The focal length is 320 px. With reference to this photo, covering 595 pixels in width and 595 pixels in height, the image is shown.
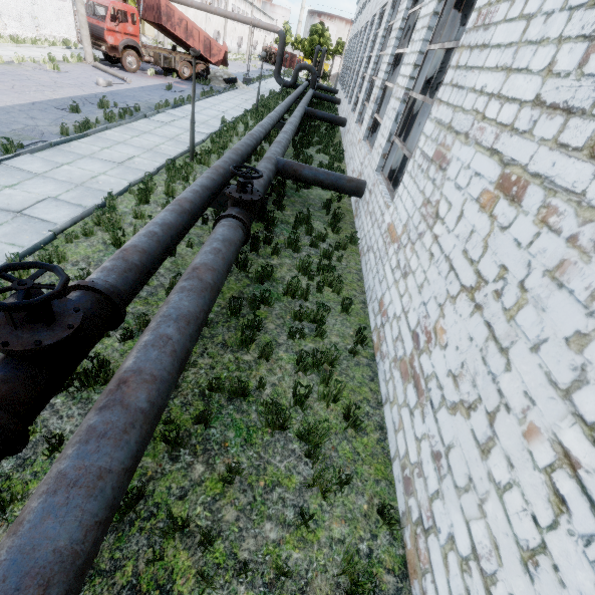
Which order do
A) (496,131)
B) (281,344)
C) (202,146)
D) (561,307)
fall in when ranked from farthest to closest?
1. (202,146)
2. (281,344)
3. (496,131)
4. (561,307)

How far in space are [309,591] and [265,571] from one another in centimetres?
46

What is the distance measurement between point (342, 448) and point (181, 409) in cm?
222

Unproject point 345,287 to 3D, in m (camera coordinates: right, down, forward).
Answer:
(1.13, -0.24, 7.46)

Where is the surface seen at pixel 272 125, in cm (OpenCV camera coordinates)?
(-113, -783, 1446)

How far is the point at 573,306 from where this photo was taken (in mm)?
2220

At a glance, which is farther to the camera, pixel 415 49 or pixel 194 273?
pixel 415 49

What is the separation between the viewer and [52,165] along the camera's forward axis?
8.86 m

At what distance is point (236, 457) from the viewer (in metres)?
3.99

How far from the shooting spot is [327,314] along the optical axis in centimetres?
652

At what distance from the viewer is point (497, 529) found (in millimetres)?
2466

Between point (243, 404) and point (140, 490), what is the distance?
155cm

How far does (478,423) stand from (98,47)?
29280mm

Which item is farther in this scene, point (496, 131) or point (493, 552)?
point (496, 131)

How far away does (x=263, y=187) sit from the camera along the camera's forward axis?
26.0ft

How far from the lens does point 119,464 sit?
102 inches

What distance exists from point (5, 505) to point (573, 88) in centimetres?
633

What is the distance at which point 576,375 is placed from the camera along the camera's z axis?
2.10 meters

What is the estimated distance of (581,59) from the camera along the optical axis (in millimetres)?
2607

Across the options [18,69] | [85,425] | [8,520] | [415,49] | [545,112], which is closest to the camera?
[85,425]

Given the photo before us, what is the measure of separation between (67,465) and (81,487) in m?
0.22

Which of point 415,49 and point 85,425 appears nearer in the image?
point 85,425

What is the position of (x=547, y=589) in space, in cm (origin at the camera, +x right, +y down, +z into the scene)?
(155, 181, 200)
